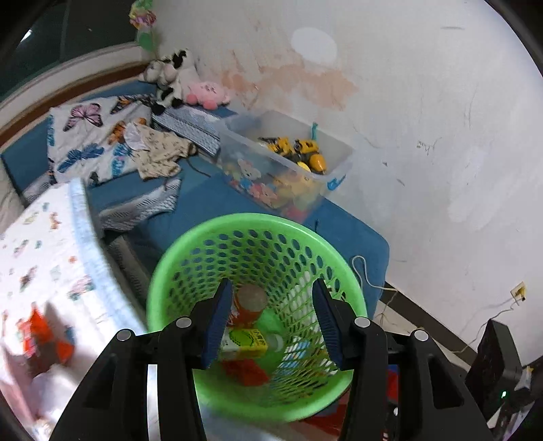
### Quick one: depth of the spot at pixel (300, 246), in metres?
About 0.323 m.

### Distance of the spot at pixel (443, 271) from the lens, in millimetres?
The camera is 674 mm from the spot at pixel (443, 271).

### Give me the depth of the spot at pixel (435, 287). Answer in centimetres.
About 73.5 cm from the camera.

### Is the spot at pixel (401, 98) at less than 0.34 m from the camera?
no

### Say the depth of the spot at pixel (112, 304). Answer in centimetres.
Around 18.1 cm.

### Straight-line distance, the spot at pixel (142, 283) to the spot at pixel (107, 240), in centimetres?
Around 22.3 cm, point to point.

